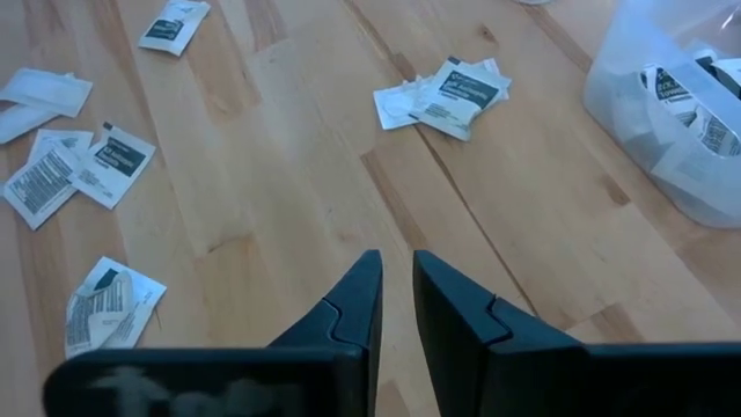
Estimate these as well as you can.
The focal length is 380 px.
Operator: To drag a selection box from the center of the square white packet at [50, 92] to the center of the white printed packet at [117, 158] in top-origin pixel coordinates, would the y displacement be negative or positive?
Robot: Positive.
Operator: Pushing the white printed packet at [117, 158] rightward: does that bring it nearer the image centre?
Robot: Yes.
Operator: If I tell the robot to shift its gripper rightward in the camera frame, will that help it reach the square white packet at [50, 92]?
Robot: No.
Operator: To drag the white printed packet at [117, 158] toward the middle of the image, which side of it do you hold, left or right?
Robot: Right.
